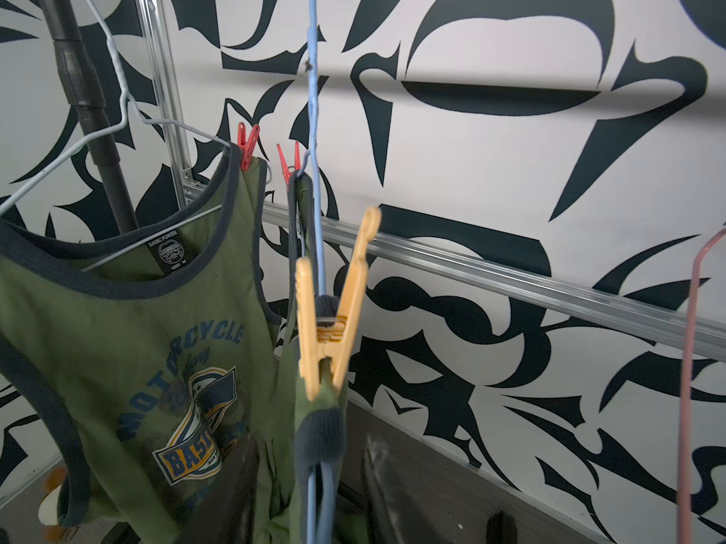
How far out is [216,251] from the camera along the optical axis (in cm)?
35.4

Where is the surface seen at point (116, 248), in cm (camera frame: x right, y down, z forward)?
(-23.9, -2.2, 26.4)

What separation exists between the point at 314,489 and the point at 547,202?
1.437 feet

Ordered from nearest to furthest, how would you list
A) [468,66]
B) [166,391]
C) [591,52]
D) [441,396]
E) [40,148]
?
1. [166,391]
2. [591,52]
3. [468,66]
4. [40,148]
5. [441,396]

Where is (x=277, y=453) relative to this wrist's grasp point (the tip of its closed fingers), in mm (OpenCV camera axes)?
(-136, 240, 412)

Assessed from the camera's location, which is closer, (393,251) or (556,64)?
(556,64)

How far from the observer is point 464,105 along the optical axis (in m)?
0.411

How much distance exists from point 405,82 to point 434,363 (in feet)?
1.499

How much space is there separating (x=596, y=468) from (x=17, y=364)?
0.787 m

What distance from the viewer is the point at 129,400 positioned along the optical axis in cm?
28.4

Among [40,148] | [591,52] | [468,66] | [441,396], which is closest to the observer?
[591,52]

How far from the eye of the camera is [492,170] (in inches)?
17.09

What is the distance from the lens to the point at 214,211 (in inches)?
14.00

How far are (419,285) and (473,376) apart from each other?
0.191 metres

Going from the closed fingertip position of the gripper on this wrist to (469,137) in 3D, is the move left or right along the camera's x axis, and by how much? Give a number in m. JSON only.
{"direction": "right", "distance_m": 0.149}

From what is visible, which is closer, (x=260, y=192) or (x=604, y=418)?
(x=260, y=192)

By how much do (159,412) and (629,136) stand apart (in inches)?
23.02

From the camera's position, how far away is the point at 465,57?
0.387 m

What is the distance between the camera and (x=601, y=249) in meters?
0.431

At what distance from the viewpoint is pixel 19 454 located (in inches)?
20.21

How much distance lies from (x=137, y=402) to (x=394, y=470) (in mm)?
337

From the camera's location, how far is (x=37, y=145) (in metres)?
0.416

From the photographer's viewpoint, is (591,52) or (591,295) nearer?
(591,52)

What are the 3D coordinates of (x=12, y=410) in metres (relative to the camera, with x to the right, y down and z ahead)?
(-0.666, 0.247, 0.484)

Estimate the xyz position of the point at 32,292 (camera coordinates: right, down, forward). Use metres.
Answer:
(-0.244, 0.014, 0.192)

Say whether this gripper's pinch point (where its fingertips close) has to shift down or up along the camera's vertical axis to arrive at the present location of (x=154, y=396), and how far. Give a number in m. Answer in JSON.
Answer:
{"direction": "down", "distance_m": 0.076}

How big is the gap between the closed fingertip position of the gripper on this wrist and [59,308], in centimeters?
25.7
